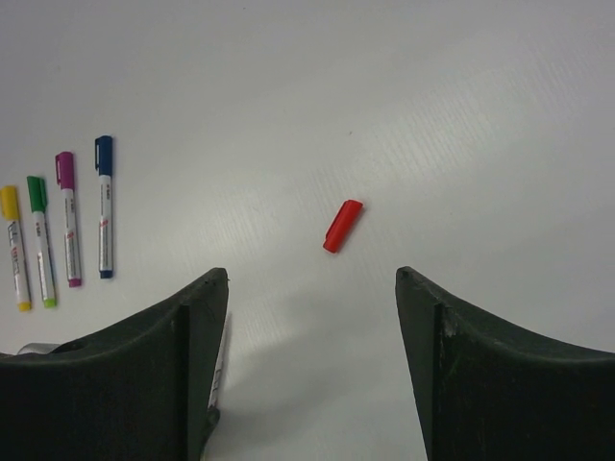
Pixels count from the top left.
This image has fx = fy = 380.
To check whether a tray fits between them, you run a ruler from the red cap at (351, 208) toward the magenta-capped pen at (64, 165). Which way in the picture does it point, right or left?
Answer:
Left.
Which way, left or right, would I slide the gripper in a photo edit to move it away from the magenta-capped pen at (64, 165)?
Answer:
Right.
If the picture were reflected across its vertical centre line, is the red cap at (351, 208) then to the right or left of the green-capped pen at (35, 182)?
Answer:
Left.
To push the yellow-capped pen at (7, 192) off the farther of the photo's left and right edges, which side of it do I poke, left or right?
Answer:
Left.
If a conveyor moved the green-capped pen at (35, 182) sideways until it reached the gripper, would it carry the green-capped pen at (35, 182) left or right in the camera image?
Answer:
Right.
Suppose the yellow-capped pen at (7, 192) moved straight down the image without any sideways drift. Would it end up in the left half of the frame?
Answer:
Yes.
